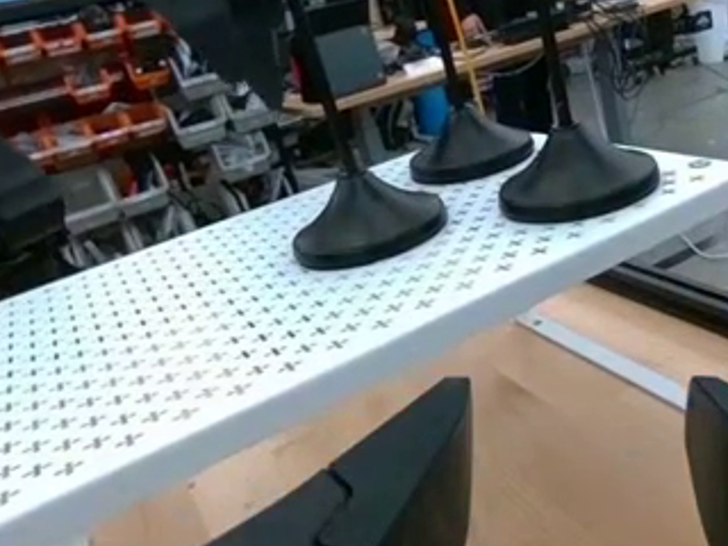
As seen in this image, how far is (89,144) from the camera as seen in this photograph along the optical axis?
2249 millimetres

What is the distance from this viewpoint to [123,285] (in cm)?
36.6

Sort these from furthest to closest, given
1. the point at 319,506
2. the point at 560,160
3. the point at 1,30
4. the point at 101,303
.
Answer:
the point at 1,30
the point at 101,303
the point at 560,160
the point at 319,506

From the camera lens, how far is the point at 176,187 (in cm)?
236.5

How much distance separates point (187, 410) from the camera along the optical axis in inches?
8.99

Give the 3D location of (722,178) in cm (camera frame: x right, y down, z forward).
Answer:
(14.3, -3.8, 27.5)

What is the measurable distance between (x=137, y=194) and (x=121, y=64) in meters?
0.372

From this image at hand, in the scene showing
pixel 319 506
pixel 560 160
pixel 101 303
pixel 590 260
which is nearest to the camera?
pixel 319 506

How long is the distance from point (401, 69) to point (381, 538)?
2560 mm

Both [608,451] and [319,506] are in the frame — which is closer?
[319,506]

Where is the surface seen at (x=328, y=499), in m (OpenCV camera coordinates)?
(-0.003, 0.021, 0.070)

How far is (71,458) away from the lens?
223mm

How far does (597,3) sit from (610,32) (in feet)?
0.489

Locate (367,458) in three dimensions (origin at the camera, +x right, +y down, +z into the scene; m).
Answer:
(0.001, 0.020, 0.078)

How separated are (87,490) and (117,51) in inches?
88.69

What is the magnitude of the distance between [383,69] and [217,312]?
2.252m

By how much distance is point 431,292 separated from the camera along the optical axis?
0.255m

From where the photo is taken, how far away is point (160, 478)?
21.3 cm

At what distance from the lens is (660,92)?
4.479 metres

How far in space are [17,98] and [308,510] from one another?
8.014 ft

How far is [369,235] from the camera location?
0.302 meters

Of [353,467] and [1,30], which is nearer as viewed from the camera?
[353,467]

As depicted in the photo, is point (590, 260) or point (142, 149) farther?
point (142, 149)
